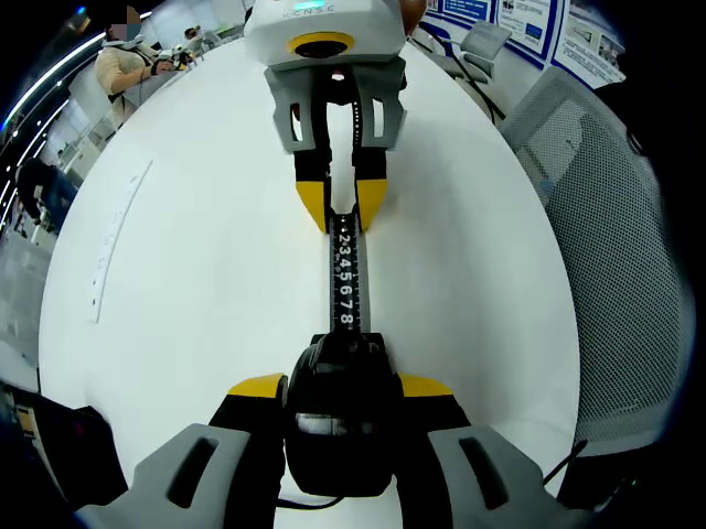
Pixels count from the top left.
Say the depth of the tape measure at (340, 435).
Answer:
6.5 centimetres
farther from camera: the spot at (236, 92) or the spot at (235, 324)?
Answer:
the spot at (236, 92)
Out of the spot at (263, 136) and the spot at (374, 239), which one is the farther away?
Answer:
the spot at (263, 136)
Which of the spot at (430, 335) and the spot at (279, 160) is at the front, depth-wise?
Answer:
the spot at (430, 335)
What is the depth value of the spot at (363, 146)?
Answer:
14.4 centimetres
Estimate the real-world distance between the spot at (374, 239) and the tape measure at (340, 435).
Answer:
15.6 centimetres
Taking depth into account, what's the distance between the spot at (263, 136) and the spot at (236, 92)?
Answer:
26.0 centimetres
How far is the spot at (363, 146) located from the spot at (430, 335)?
Answer:
14.6 centimetres
